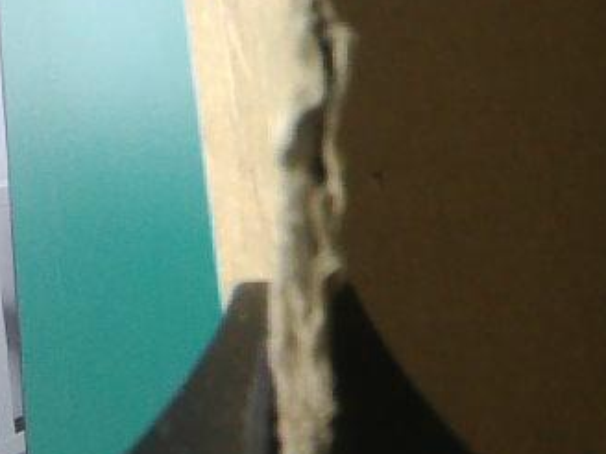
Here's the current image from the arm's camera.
<question>Along the viewing direction, how far away is the point at (444, 438) in cm?</question>
<answer>8.4 centimeters</answer>
<question>The point at (60, 434) is how far from the camera in cm?</question>
<answer>59.5 centimeters</answer>
<question>does the camera sit more than 30 centimeters from the point at (130, 163)
Write 1 for yes and 0 for no.</question>
<answer>1</answer>
